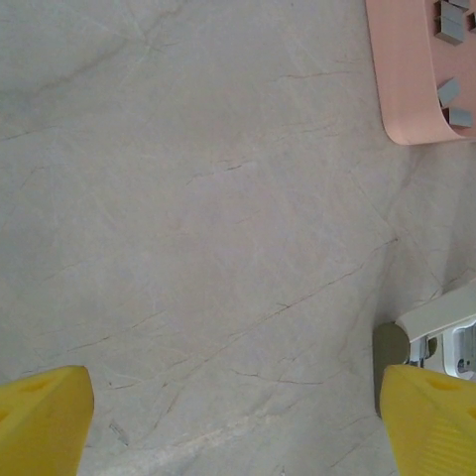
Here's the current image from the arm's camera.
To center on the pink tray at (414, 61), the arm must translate right.
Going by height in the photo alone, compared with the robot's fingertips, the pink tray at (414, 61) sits higher.
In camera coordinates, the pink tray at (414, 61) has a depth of 22.1 centimeters.
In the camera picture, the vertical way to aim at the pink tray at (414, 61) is up.
